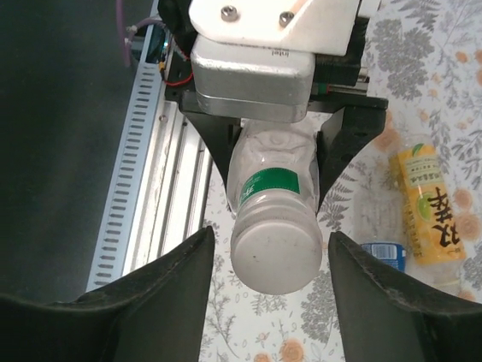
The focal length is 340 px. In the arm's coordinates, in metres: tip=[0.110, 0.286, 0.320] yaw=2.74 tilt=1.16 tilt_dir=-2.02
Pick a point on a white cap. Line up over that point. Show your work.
White cap: at (276, 255)
Where the gripper would land: (271, 237)
Error right in the image ≈ 0.001 m
Error up in the image ≈ -0.008 m
Image right, in the arm's axes = (cos(yaw), sin(yaw)) = (cos(2.74), sin(2.74)) = (-0.920, 0.391)
Image up, in the arm's axes = (-sin(yaw), cos(yaw)) = (-0.391, -0.920)
Move = error right * image right + error up * image up = 0.001 * (-0.920, 0.391) + (-0.008) * (-0.391, -0.920) = (0.002, 0.008) m
Goal = tip + move = (0.110, 0.286) + (0.002, 0.008) = (0.112, 0.294) m
Distance to move = sqrt(0.002^2 + 0.008^2) = 0.008 m
Already lined up (within 0.02 m)? 0.008 < 0.02, so yes
